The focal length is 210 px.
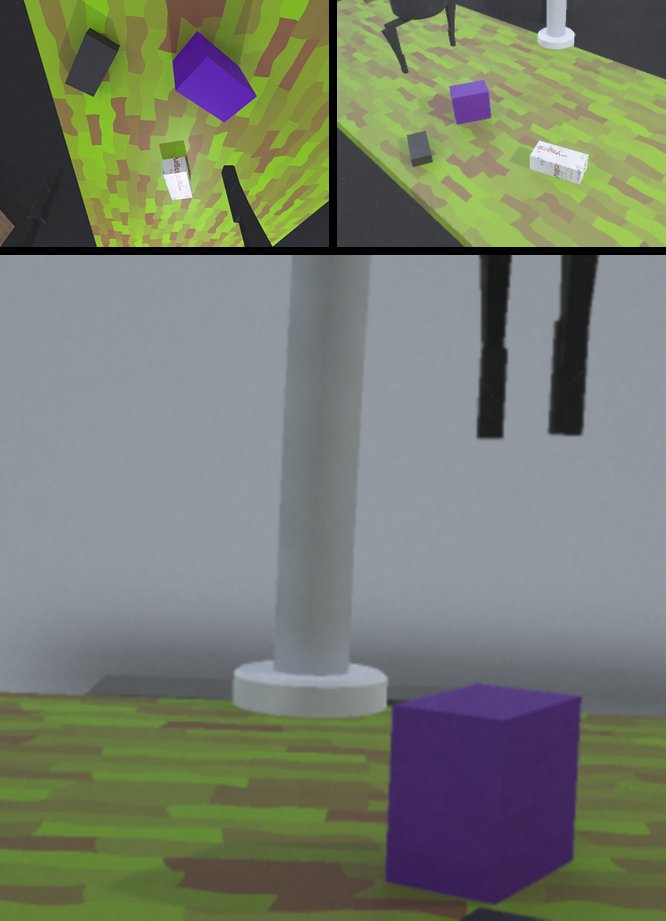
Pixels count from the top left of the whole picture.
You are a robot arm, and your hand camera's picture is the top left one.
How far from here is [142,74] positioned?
25.0cm

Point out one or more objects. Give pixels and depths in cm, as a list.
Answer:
- block [211,78]: 18.7 cm
- box [177,178]: 33.9 cm

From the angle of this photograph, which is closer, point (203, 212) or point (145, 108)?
point (145, 108)

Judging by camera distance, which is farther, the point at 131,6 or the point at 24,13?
the point at 24,13

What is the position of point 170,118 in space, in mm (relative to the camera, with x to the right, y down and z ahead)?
(8, -7, 295)

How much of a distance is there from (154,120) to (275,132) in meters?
0.181

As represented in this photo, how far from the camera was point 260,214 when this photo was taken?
498 millimetres

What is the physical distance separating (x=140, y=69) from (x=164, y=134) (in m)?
0.110

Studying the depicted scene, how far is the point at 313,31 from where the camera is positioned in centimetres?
22.0

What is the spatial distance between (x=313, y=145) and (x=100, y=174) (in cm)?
35.9

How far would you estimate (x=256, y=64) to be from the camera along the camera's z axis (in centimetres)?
24.4

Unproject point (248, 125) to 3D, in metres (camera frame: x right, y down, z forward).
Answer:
(0.122, 0.003, 0.308)

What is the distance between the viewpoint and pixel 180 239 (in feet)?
1.941

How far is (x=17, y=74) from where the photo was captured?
3.661 ft

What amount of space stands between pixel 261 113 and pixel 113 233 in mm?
483

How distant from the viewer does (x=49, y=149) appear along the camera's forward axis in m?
1.507

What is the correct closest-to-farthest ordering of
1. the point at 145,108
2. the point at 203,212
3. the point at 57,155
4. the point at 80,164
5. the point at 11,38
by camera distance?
the point at 145,108 < the point at 80,164 < the point at 203,212 < the point at 11,38 < the point at 57,155

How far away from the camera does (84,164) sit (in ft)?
1.181
